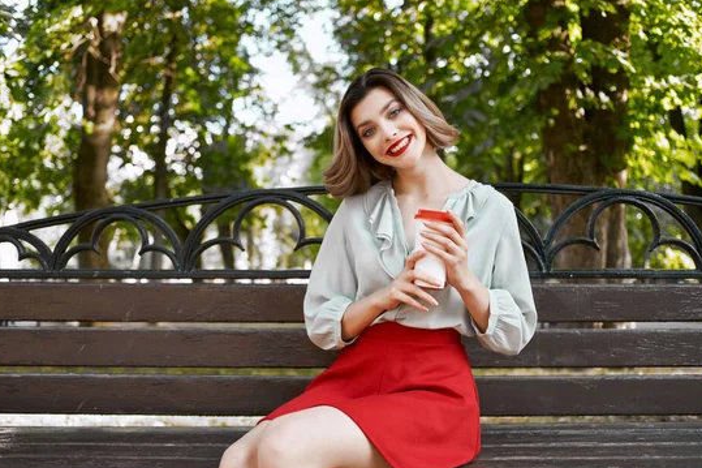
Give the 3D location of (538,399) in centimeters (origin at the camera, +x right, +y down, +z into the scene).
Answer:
(76, 67, 364)

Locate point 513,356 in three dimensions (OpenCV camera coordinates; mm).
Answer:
(660, 496, 3664)

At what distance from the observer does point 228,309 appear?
12.2 feet

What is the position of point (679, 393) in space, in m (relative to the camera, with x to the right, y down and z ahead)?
(1.33, 0.64, 3.66)

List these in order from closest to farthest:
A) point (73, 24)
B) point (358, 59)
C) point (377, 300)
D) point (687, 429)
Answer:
point (377, 300) < point (687, 429) < point (73, 24) < point (358, 59)

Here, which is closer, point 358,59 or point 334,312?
point 334,312

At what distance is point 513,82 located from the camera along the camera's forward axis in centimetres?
857

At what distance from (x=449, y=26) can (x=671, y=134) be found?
135 inches

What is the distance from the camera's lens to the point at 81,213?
3.93 metres

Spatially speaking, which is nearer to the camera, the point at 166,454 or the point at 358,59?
the point at 166,454

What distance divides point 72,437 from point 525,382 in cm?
179

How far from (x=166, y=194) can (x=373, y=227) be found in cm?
1092

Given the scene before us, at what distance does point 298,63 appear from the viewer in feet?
49.9

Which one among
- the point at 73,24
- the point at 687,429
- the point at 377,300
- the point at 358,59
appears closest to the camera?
the point at 377,300

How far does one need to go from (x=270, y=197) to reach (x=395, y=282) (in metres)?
1.16

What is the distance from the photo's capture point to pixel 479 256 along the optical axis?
3.08m

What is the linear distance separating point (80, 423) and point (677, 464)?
5.00m

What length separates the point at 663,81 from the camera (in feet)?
25.7

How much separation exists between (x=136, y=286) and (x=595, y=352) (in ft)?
6.23

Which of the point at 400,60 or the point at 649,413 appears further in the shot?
the point at 400,60

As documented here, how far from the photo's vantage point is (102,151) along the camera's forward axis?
1012 centimetres

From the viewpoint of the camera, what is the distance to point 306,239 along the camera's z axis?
3.83 meters

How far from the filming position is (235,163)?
14.9 meters
